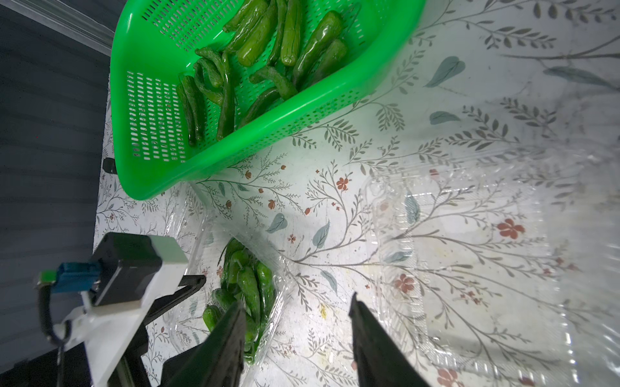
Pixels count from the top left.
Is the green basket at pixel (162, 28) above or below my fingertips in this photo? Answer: Above.
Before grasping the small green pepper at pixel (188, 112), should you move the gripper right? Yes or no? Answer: No.
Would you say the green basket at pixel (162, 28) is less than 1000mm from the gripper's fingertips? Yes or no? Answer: Yes.
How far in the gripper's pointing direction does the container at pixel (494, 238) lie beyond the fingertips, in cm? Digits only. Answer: 7.8
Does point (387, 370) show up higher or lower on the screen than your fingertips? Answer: Lower.
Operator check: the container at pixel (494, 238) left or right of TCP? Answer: right
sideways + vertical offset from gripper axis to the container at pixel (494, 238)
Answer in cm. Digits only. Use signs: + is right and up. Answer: (15.4, -2.2)
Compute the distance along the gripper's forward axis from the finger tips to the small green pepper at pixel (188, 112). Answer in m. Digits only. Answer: 0.292
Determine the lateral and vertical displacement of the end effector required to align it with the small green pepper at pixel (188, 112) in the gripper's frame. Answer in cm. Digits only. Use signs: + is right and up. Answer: (-17.8, 3.7)
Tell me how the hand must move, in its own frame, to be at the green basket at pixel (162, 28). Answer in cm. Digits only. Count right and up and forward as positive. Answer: (-21.4, 14.5, 33.6)
